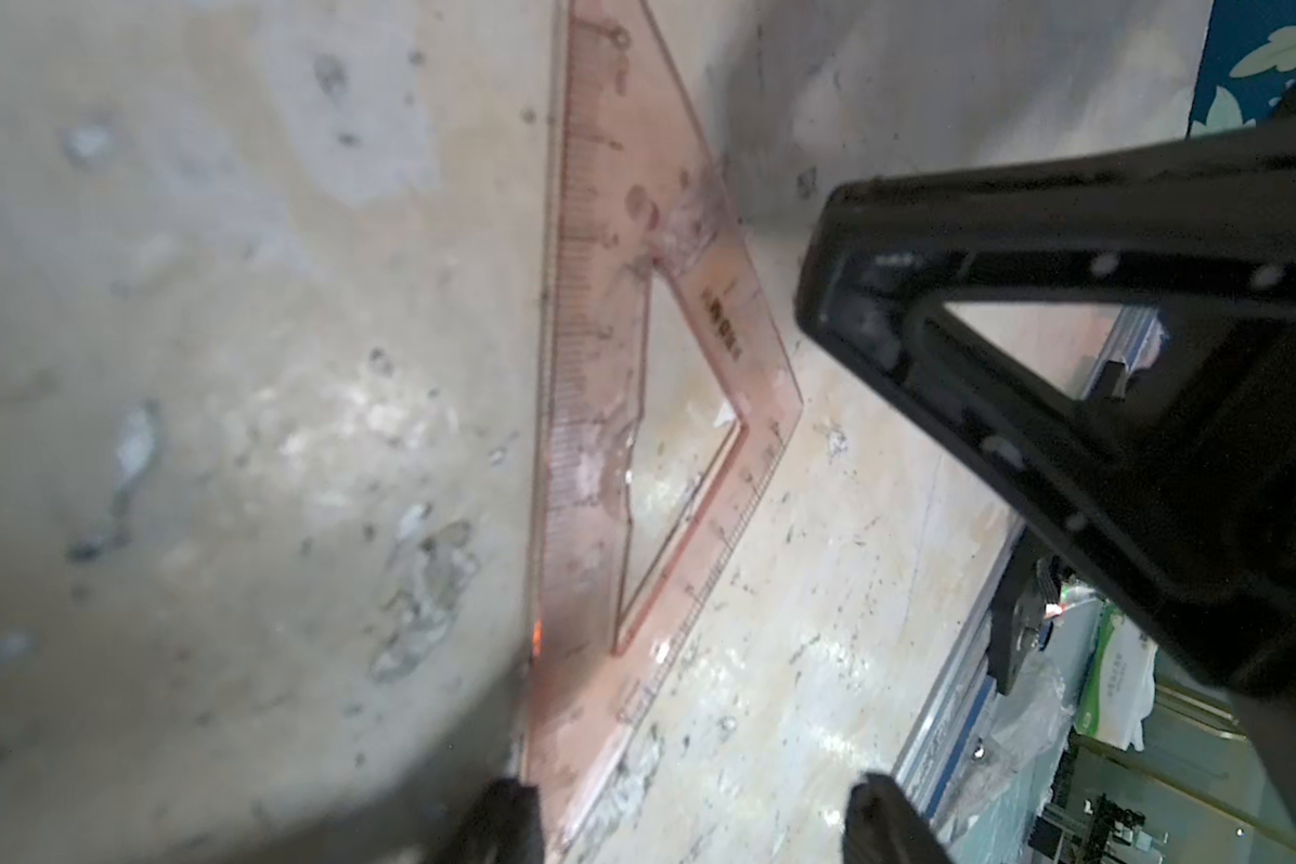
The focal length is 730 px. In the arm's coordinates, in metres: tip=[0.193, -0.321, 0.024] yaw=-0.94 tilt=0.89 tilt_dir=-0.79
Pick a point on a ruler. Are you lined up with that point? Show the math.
Ruler: at (645, 229)
Going straight down, the gripper lands at: (700, 810)
Gap right in the image ≈ 0.010 m (as if seen from straight overhead; perspective puts the point's pixel left of the landing spot)
Gap up in the image ≈ 0.067 m
Image right, in the arm's axes = (cos(yaw), sin(yaw)) = (cos(-0.94), sin(-0.94)) = (0.590, -0.808)
Image up, in the arm's axes = (-sin(yaw), cos(yaw)) = (0.808, 0.590)
Move = gap right · image right + gap up · image up = 0.010 · (0.590, -0.808) + 0.067 · (0.808, 0.590) = (0.060, 0.031) m
Target = tip + move = (0.193, -0.321) + (0.060, 0.031) = (0.253, -0.290) m
Distance to move = √(0.060² + 0.031²) = 0.068 m
Lined up (within 0.02 m)? 0.068 ≥ 0.02, so no
